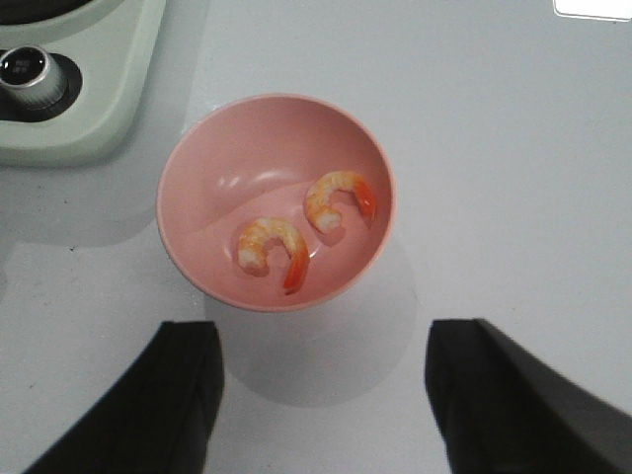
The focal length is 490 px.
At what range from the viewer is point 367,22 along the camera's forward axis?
39.8cm

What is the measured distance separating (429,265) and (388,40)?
188mm

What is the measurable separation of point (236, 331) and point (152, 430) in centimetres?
22.9

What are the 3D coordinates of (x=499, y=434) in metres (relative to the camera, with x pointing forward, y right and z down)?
(0.081, 0.031, 0.035)

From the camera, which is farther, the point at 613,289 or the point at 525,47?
the point at 525,47

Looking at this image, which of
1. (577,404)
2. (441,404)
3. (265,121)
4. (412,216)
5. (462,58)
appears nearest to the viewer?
(577,404)

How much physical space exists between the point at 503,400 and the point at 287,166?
0.26 m

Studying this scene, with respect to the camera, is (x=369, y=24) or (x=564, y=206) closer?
(x=564, y=206)

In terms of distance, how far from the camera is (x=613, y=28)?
0.39m

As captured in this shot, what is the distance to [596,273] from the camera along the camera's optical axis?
0.32 meters

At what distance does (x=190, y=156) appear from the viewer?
0.960 feet

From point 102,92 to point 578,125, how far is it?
329mm

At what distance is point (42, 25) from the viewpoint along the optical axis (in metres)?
0.32

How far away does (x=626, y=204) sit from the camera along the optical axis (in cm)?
33.5

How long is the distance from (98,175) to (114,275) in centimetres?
7.6

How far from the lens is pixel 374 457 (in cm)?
27.9

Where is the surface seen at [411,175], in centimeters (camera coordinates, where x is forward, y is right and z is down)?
(34.5, 7.0, -3.6)

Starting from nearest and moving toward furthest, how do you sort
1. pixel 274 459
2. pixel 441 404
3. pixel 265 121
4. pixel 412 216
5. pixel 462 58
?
pixel 441 404 < pixel 274 459 < pixel 265 121 < pixel 412 216 < pixel 462 58

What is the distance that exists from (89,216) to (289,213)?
138 mm

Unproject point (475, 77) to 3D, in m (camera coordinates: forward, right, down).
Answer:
(0.376, 0.125, -0.114)

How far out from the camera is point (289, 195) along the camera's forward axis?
0.33 meters

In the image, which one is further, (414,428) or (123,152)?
(123,152)

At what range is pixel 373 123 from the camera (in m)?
0.36
